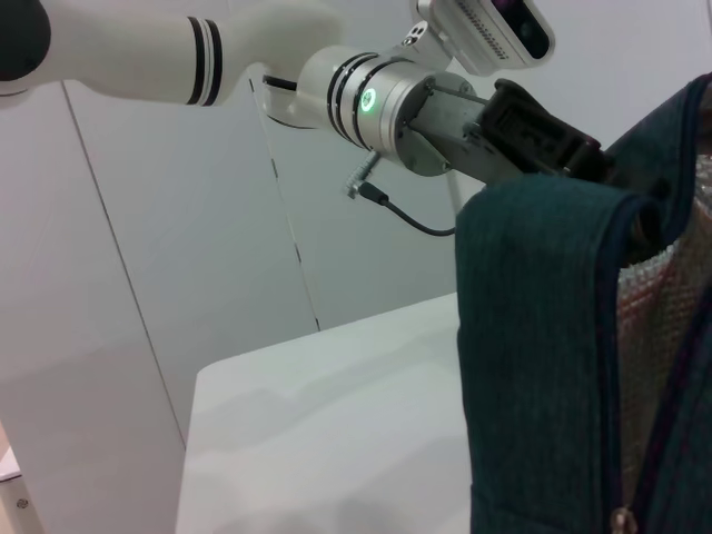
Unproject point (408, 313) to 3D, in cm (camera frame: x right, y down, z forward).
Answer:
(5.3, 5.2, 79.1)

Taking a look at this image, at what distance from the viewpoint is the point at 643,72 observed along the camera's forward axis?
0.77 meters

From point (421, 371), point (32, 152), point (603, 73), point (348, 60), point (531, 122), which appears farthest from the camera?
point (32, 152)

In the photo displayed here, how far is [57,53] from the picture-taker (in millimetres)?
420

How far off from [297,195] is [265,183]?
0.08 metres

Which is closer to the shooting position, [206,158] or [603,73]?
[603,73]

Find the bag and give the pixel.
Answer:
[534, 335]

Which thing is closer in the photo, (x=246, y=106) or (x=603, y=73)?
(x=603, y=73)

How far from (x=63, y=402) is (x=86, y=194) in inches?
18.60

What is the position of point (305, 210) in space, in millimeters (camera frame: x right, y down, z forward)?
(-132, -133, 1529)

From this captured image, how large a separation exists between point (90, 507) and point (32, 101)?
922mm

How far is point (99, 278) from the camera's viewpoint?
1.50 meters

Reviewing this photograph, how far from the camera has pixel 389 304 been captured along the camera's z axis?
5.222 feet

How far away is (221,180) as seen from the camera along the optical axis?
1498mm

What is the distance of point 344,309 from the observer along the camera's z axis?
1.58 metres

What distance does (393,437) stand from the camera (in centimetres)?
52.6

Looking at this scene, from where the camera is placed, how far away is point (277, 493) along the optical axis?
0.49 meters

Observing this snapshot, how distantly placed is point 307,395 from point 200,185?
0.97m
